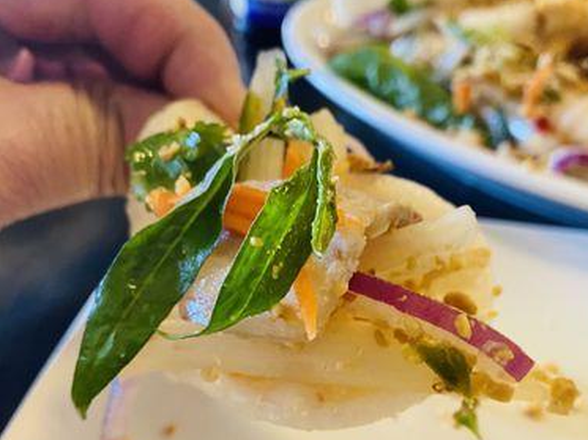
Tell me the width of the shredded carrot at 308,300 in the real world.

0.1 inches

